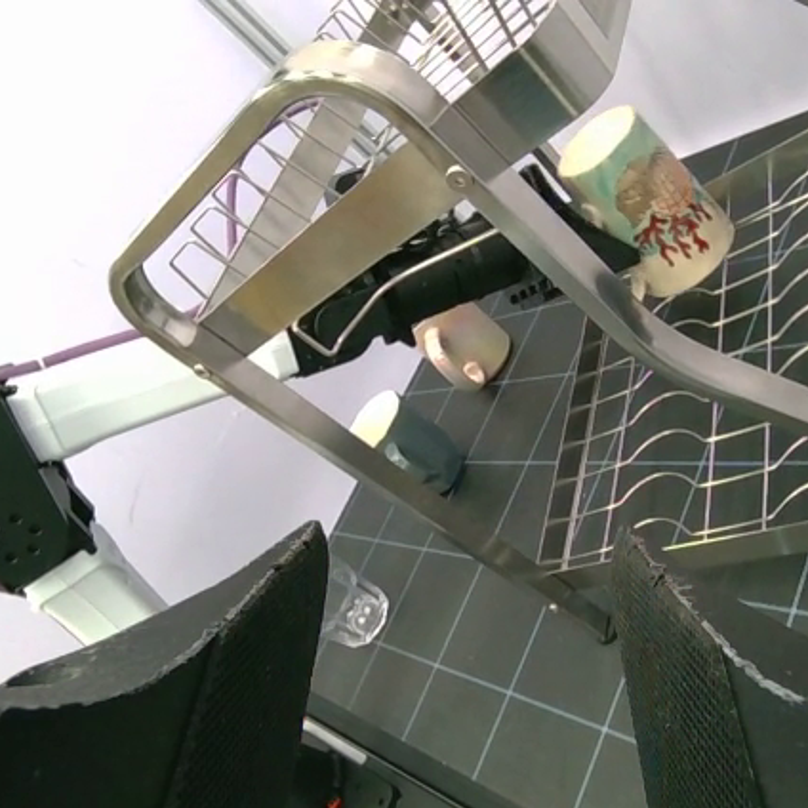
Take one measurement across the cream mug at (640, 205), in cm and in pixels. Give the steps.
Actual size: about 7.4 cm
Edge pixels: (609, 232), (685, 168)
Apparent size = sqrt((685 - 609)^2 + (232 - 168)^2) = 99 px
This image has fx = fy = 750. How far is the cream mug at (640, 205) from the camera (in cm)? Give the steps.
Distance = focal length * actual size / apparent size = 750 * 7.4 / 99 = 56.1 cm
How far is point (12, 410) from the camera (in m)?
0.462
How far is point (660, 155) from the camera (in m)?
0.566
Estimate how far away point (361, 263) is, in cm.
31.4
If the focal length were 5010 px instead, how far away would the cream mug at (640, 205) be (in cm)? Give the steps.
Distance = focal length * actual size / apparent size = 5010 * 7.4 / 99 = 374.5 cm
